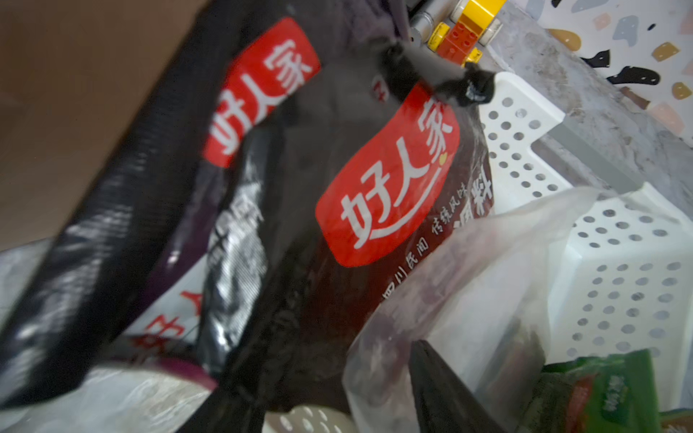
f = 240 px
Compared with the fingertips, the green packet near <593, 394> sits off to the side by 5.5 inches right.
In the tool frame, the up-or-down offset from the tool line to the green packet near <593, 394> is 2.2 inches down.
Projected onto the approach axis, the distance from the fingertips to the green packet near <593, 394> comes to 0.7 inches.
